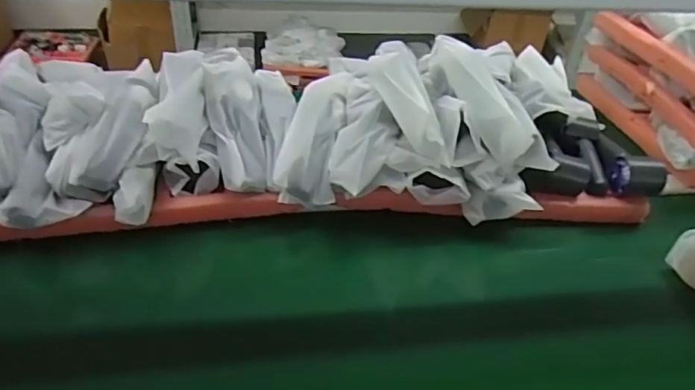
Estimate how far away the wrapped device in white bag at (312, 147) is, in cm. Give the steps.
Endpoints: (327, 76), (308, 206)
Actual size ≈ 17.2 cm
Size in pixels = √((327 − 308)² + (206 − 76)²) = 131 px
Focal length ≈ 540 px
Depth = focal length × actual size ÷ size in pixels = 540 × 17.2 ÷ 131 = 70.9 cm
